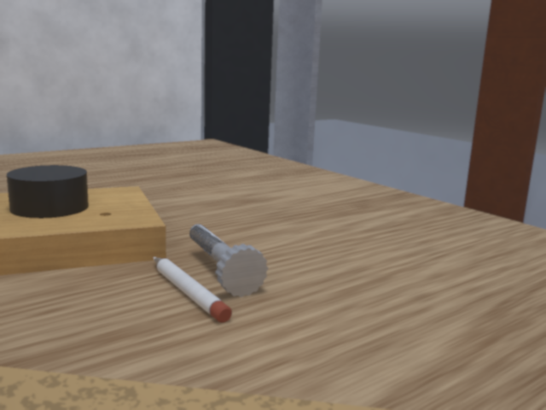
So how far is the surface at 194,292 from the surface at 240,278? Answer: 2.7 centimetres
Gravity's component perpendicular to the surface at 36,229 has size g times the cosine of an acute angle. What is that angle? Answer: 0°
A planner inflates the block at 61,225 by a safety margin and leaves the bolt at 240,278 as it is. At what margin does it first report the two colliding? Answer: 1.7 centimetres
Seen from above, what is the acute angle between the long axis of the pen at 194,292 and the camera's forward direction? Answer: 35°
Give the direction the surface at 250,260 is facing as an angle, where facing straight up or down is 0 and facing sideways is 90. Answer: 90°
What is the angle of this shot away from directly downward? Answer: 75°
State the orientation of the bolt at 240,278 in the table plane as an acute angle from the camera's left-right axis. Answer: 63°
